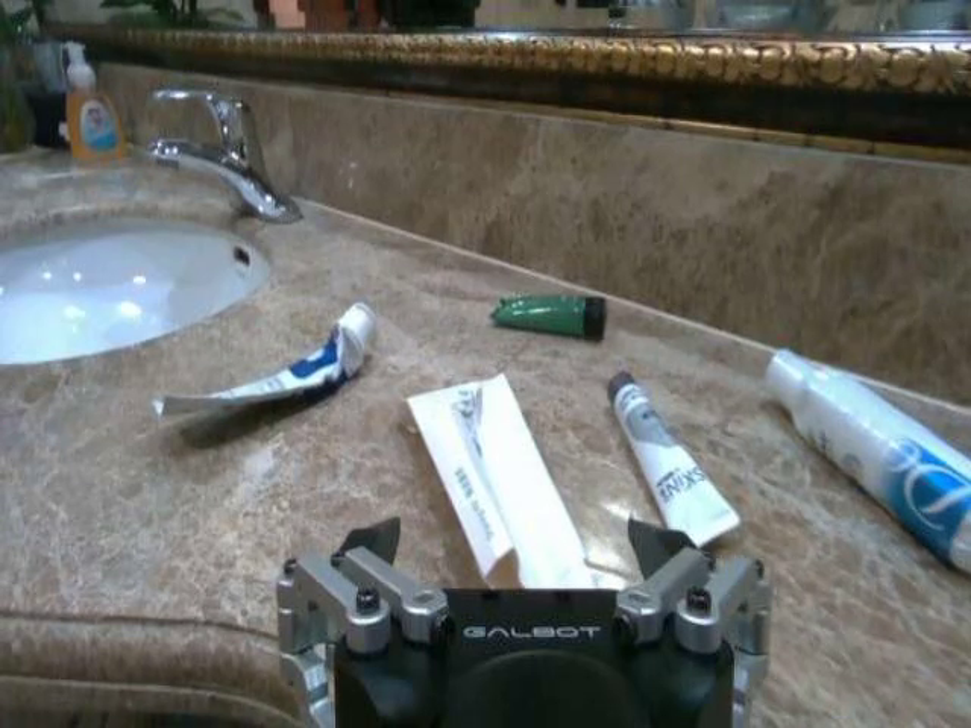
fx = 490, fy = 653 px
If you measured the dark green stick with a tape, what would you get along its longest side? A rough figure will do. 0.10 m
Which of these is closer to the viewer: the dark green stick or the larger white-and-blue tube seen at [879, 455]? The larger white-and-blue tube
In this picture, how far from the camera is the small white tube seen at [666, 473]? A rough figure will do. 0.28 m
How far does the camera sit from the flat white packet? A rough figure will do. 0.27 m
